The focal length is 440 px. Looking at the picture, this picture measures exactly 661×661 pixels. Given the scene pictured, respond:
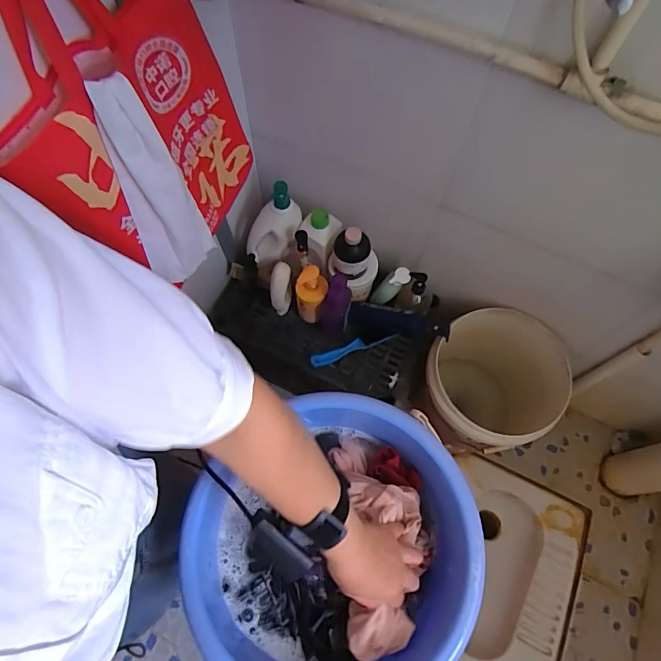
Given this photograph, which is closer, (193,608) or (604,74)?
(193,608)

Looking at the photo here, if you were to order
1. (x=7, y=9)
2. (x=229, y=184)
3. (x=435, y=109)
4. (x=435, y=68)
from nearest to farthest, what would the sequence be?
(x=7, y=9), (x=435, y=68), (x=435, y=109), (x=229, y=184)

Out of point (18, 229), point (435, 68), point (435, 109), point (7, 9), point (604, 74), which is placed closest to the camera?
point (18, 229)

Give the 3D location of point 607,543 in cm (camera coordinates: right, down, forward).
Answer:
(71.6, 55.1, 115.0)

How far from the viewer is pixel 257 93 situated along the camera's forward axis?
842 mm

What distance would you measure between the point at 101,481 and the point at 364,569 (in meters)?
0.297

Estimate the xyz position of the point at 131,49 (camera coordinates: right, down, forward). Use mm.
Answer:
(-247, -349, 551)

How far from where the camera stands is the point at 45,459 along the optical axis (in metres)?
0.206

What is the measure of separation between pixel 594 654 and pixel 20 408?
135.1 centimetres

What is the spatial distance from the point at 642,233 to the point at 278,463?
758mm

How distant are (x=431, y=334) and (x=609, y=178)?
455 millimetres

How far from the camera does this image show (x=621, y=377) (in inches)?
45.13

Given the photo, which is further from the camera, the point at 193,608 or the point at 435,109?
the point at 435,109

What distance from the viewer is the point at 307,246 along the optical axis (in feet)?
3.180

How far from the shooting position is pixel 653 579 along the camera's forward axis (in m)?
1.093

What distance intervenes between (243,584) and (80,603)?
33.8 centimetres

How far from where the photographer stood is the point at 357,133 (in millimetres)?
826

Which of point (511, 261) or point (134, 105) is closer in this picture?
point (134, 105)

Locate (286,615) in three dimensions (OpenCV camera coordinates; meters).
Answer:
(-0.051, 0.330, 0.514)

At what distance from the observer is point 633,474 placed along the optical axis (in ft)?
3.680

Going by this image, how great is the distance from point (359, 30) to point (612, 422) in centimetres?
117.4

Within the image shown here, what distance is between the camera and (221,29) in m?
0.719

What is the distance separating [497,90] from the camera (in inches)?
24.69
